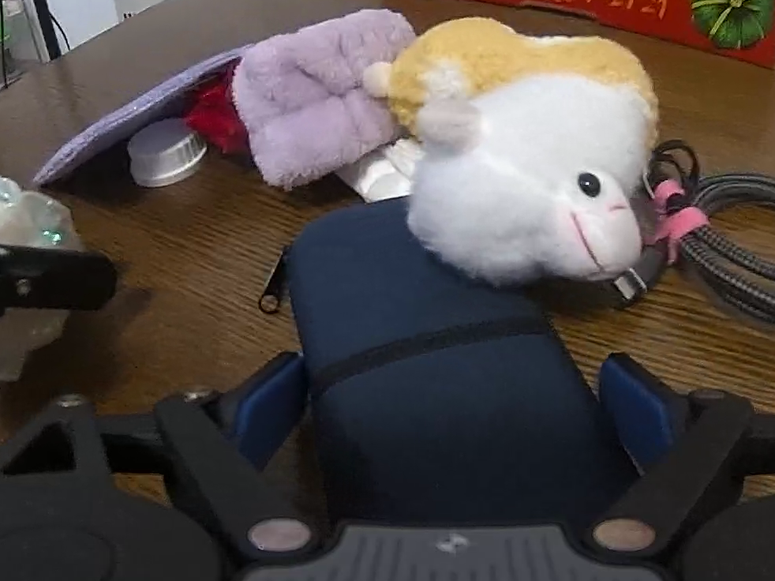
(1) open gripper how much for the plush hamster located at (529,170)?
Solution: Roughly 0.058 meters
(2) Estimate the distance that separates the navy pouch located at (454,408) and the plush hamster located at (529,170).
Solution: Roughly 0.058 meters
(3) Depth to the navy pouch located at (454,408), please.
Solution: Roughly 0.116 meters
